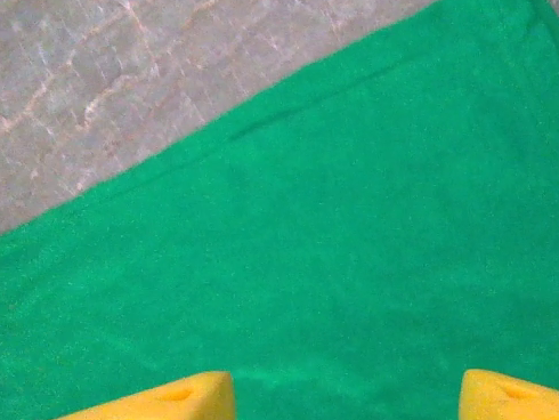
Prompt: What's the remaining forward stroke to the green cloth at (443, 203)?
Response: 3.9 inches

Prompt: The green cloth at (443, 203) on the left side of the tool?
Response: No

